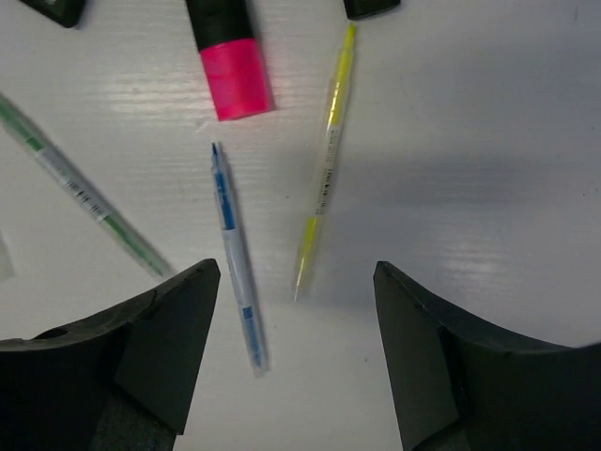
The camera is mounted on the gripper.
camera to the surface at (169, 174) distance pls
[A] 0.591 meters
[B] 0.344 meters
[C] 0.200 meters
[C]
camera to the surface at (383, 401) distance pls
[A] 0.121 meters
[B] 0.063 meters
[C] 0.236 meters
[C]
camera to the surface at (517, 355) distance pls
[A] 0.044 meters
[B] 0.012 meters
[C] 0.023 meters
[A]
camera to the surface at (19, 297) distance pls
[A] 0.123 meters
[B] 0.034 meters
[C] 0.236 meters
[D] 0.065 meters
[C]
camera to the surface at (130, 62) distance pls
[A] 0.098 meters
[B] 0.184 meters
[B]
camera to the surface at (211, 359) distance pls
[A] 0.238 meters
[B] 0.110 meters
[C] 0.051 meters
[A]
